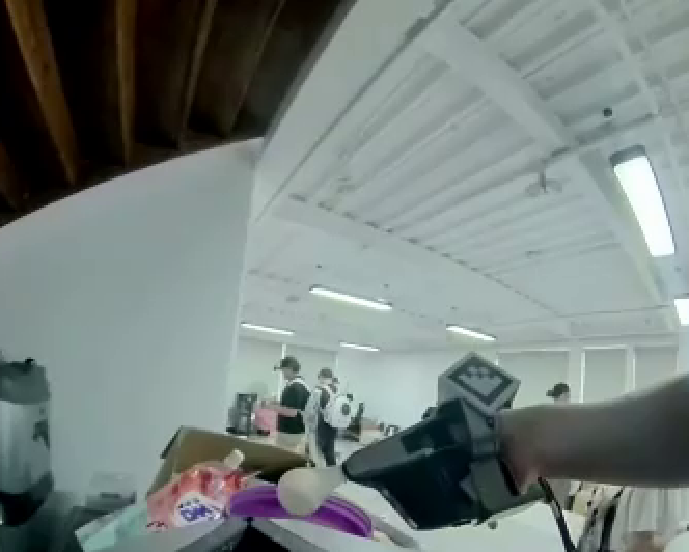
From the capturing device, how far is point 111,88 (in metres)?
0.89

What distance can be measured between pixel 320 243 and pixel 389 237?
649 millimetres

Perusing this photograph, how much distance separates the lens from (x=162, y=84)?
3.569 ft

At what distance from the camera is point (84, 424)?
92.8 centimetres

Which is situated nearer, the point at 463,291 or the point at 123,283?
the point at 123,283

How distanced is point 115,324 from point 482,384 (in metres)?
1.41

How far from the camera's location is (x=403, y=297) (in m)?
4.50

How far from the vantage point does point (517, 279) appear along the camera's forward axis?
12.601ft

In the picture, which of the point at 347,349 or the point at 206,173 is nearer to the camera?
the point at 206,173

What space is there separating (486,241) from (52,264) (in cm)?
333.0

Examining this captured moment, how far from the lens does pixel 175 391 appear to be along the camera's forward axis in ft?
4.04

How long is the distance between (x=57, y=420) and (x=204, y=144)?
61.37 inches

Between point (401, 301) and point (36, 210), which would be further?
point (401, 301)

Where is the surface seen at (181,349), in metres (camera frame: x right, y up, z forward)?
(-0.751, -0.324, 1.299)

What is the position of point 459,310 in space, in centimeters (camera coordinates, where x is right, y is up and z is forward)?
(169.9, -45.1, 476.8)

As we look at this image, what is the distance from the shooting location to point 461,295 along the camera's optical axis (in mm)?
4260

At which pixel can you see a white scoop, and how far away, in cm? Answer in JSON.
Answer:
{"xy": [301, 488], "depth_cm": 24.5}

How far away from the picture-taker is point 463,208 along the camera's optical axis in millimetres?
2645
